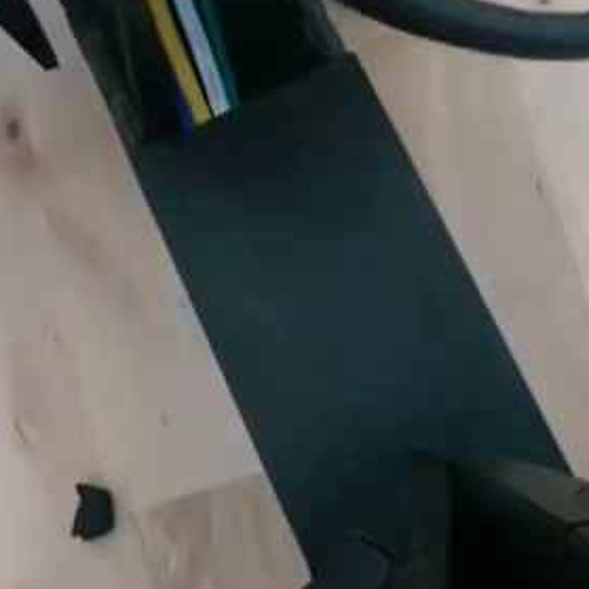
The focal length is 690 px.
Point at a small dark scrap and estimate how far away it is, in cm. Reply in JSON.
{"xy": [93, 511], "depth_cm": 16.9}
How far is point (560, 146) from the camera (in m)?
0.184
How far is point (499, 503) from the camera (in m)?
0.081
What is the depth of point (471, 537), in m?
0.086
